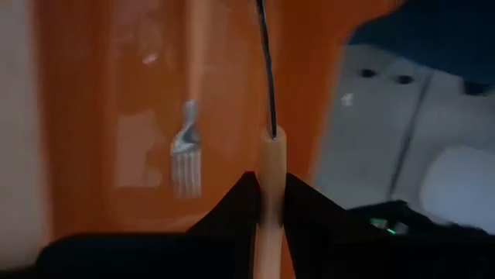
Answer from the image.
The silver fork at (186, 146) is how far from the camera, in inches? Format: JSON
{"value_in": 9.6}

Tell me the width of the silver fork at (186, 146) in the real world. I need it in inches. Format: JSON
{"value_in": 1.1}

